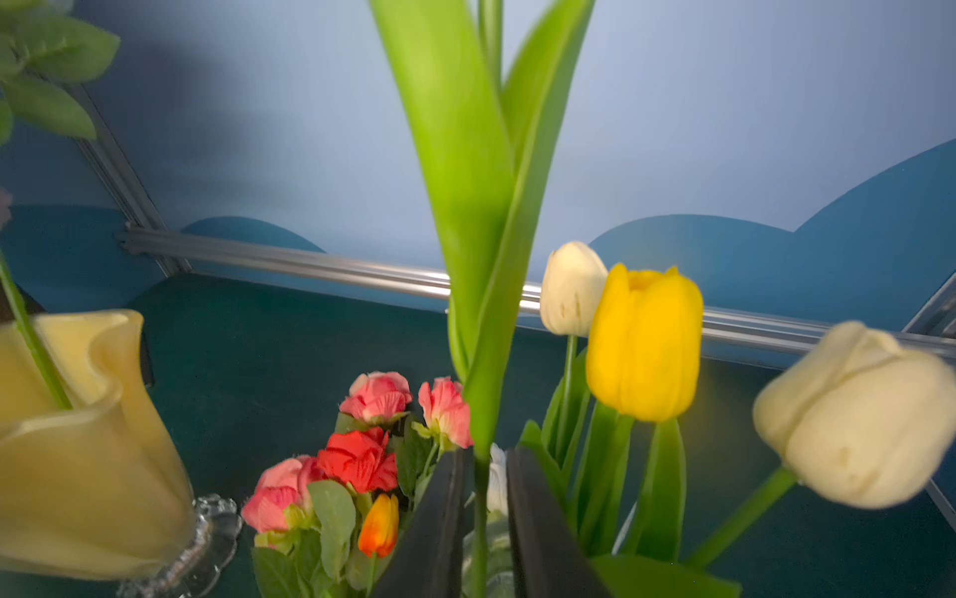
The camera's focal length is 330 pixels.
Scanning the photo from right to left, which object comes up first: the white tulip at column 571, row 289 or the cream tulip at column 858, row 415? The cream tulip.
A point further along the ray from the short yellow tulip at column 644, row 342 past the cream tulip at column 858, row 415 lies on which side of the cream tulip at column 858, row 415, left or right? Right.
